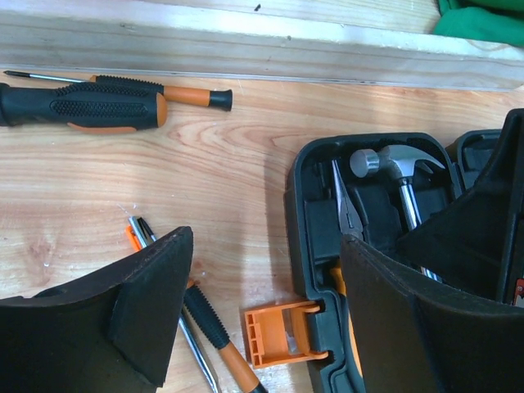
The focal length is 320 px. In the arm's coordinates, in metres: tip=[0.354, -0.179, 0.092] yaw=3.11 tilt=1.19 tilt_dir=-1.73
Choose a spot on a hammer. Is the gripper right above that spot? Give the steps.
Hammer: at (397, 160)
Spot straight below the gripper: (231, 256)
Offset right in the image ≈ 0.109 m
Offset up in the image ≈ 0.071 m
Image right, in the arm's axes = (cos(yaw), sin(yaw)) = (cos(3.11), sin(3.11)) = (-1.000, 0.032)
Image up, in the arm's axes = (-sin(yaw), cos(yaw)) = (-0.032, -1.000)
Move = offset right × image right + offset up × image up = 0.109 × (-1.000, 0.032) + 0.071 × (-0.032, -1.000) = (-0.111, -0.068) m
Goal = tip + move = (0.354, -0.179) + (-0.111, -0.068) = (0.243, -0.247) m
Distance to move = √((-0.111)² + (-0.068)²) = 0.130 m
Lined up (within 0.02 m)? 0.130 ≥ 0.02, so no
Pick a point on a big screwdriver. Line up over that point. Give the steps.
Big screwdriver: at (95, 108)
Spot straight below the gripper: (231, 256)
Offset right in the image ≈ -0.093 m
Offset up in the image ≈ 0.076 m
Image right, in the arm's axes = (cos(yaw), sin(yaw)) = (cos(3.11), sin(3.11)) = (-1.000, 0.032)
Image up, in the arm's axes = (-sin(yaw), cos(yaw)) = (-0.032, -1.000)
Move = offset right × image right + offset up × image up = -0.093 × (-1.000, 0.032) + 0.076 × (-0.032, -1.000) = (0.091, -0.079) m
Goal = tip + move = (0.354, -0.179) + (0.091, -0.079) = (0.445, -0.258) m
Distance to move = √(0.091² + (-0.079)²) = 0.121 m
Lined up already (within 0.02 m)? 0.121 ≥ 0.02, so no
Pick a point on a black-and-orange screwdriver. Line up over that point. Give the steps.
Black-and-orange screwdriver: at (201, 97)
Spot straight below the gripper: (231, 256)
Offset right in the image ≈ -0.032 m
Offset up in the image ≈ 0.108 m
Image right, in the arm's axes = (cos(yaw), sin(yaw)) = (cos(3.11), sin(3.11)) = (-1.000, 0.032)
Image up, in the arm's axes = (-sin(yaw), cos(yaw)) = (-0.032, -1.000)
Move = offset right × image right + offset up × image up = -0.032 × (-1.000, 0.032) + 0.108 × (-0.032, -1.000) = (0.029, -0.109) m
Goal = tip + move = (0.354, -0.179) + (0.029, -0.109) = (0.383, -0.288) m
Distance to move = √(0.029² + (-0.109)²) = 0.113 m
Lined up already (within 0.02 m)? 0.113 ≥ 0.02, so no
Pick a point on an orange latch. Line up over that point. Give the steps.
Orange latch: at (277, 327)
Spot straight below the gripper: (231, 256)
Offset right in the image ≈ 0.032 m
Offset up in the image ≈ -0.046 m
Image right, in the arm's axes = (cos(yaw), sin(yaw)) = (cos(3.11), sin(3.11)) = (-1.000, 0.032)
Image up, in the arm's axes = (-sin(yaw), cos(yaw)) = (-0.032, -1.000)
Move = offset right × image right + offset up × image up = 0.032 × (-1.000, 0.032) + (-0.046) × (-0.032, -1.000) = (-0.031, 0.047) m
Goal = tip + move = (0.354, -0.179) + (-0.031, 0.047) = (0.323, -0.132) m
Distance to move = √((-0.031)² + 0.047²) = 0.056 m
Lined up already (within 0.02 m)? 0.056 ≥ 0.02, so no
